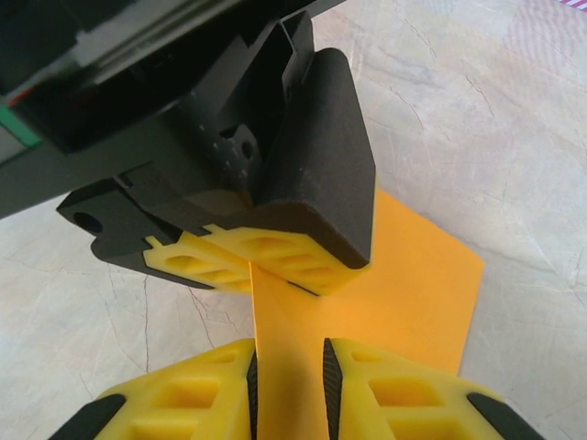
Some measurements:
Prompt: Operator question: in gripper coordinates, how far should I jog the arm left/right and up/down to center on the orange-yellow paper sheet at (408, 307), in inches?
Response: Shift 1.8 in right and 0.9 in down.

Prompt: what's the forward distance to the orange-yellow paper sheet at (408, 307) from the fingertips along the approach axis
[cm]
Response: Still 4.6 cm.

